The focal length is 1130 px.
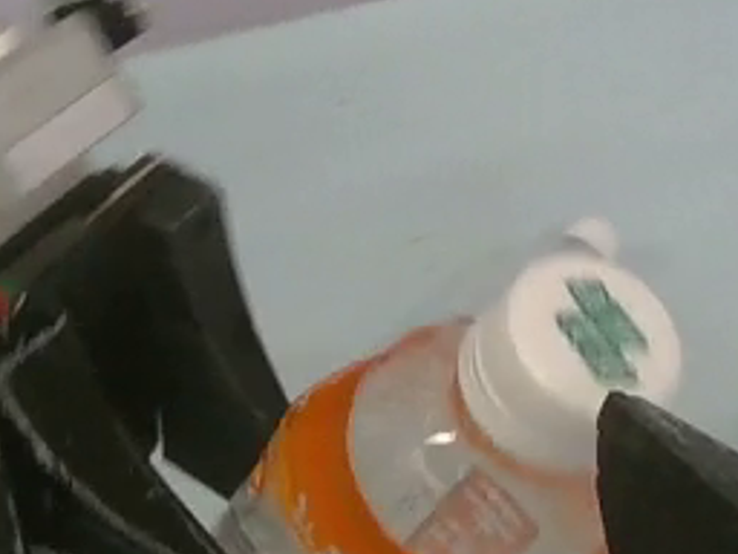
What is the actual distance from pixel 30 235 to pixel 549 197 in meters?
0.486

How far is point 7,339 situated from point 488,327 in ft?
0.378

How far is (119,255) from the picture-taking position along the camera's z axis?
0.278 m

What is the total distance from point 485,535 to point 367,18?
68.9cm

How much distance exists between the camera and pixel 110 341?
0.291 m

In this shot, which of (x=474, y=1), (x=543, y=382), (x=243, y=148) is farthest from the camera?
(x=474, y=1)

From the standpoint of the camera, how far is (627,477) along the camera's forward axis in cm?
13.7

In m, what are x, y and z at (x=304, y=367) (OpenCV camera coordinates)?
(-0.035, 0.048, 0.603)

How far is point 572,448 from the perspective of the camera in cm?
17.6

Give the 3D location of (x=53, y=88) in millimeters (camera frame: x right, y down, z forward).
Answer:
(-62, -37, 219)

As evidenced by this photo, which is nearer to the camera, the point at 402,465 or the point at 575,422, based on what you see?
the point at 575,422

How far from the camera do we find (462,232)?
67.9 cm

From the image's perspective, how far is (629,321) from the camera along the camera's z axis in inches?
7.05

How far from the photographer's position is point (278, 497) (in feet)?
0.748

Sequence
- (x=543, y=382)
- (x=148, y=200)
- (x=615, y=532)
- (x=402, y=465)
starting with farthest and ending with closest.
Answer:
1. (x=148, y=200)
2. (x=402, y=465)
3. (x=543, y=382)
4. (x=615, y=532)

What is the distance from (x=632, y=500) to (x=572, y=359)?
0.131ft

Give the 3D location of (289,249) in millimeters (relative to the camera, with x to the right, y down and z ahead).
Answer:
(-47, -16, 664)

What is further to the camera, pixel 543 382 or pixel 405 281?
pixel 405 281

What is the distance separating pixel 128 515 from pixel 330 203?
0.443 m

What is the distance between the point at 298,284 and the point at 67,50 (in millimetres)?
425

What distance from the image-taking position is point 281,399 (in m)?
0.301

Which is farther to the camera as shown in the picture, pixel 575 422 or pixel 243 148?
pixel 243 148

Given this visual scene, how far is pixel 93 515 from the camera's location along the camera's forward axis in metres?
0.263
